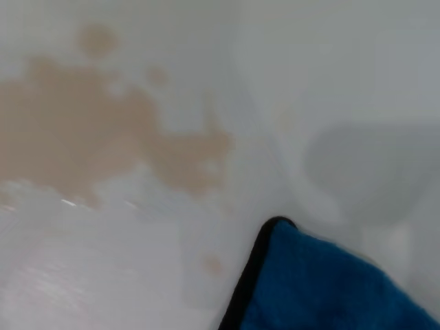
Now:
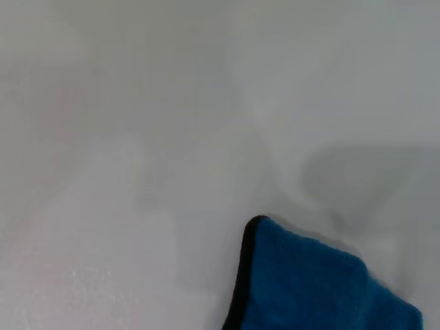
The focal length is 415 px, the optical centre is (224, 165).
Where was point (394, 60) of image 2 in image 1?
out of view
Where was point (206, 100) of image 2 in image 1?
[231, 36]
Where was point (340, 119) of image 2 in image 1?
[374, 53]
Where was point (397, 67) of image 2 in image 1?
out of view
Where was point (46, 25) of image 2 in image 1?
out of view
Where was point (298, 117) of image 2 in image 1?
[330, 52]
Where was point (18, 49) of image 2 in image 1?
out of view
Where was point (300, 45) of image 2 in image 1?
out of view
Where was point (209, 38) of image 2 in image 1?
out of view
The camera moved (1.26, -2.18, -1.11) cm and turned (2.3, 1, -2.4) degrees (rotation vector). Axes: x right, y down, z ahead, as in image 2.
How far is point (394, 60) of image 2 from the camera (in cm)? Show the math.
In image 1: out of view, so can't triangulate
Estimated depth: about 25.5 cm
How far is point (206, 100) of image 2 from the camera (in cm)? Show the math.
In image 1: (231, 36)
Lens distortion: small
With the camera's turn undone = (231, 36) rotated by (-2.3, -1, 2.4) degrees = (229, 54)
Shift in y = 54 - 100 = -46 px
Pixels from centre = 54 - 165 = -111 px
Depth = (focal length * move down - pixels from centre * move ahead) / shift = (415 * (-2.18) - (-111) * (-1.11)) / (-46) = (-904.7 - 123.21) / (-46) = -1027.91 / (-46) = 22.3 cm
